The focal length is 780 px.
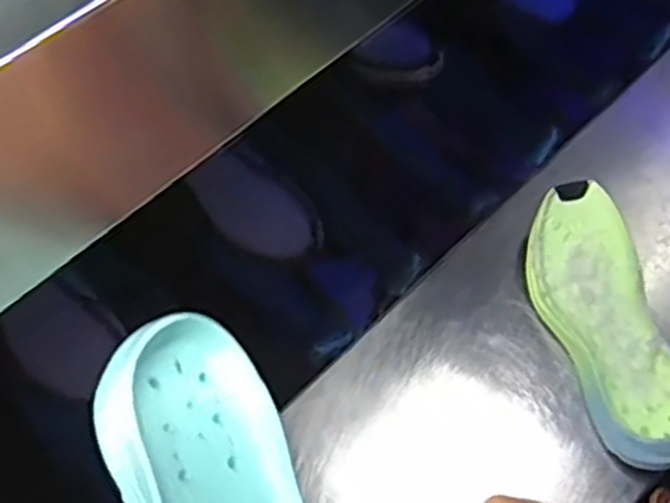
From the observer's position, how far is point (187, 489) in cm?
38.3

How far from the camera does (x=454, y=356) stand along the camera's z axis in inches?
24.32

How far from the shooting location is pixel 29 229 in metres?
0.482

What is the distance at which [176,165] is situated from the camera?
0.500m

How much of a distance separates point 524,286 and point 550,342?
5.1cm

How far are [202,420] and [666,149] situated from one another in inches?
18.83

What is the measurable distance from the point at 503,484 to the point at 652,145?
0.334 metres

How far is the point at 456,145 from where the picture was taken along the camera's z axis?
2.824 ft

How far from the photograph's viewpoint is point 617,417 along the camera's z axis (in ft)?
1.822

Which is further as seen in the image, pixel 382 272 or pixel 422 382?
pixel 382 272

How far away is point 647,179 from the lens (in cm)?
65.2

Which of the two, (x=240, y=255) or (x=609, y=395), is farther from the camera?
(x=240, y=255)

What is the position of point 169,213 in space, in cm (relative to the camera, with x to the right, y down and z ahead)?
(-14.1, -3.5, 71.8)

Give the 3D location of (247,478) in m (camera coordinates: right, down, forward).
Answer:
(-0.040, 0.110, 0.398)

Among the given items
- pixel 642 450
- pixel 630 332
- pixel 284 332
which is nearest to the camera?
pixel 642 450

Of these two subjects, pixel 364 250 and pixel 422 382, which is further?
pixel 364 250

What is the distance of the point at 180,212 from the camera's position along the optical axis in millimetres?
722

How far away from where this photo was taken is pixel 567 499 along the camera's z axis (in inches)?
21.99

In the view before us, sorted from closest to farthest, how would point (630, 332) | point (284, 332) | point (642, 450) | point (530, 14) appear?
point (642, 450) < point (630, 332) < point (284, 332) < point (530, 14)

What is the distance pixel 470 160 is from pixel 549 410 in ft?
1.159

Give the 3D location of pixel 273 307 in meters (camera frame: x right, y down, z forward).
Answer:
(-0.051, 0.049, 0.733)

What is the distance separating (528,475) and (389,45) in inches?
15.87

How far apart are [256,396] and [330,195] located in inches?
14.15
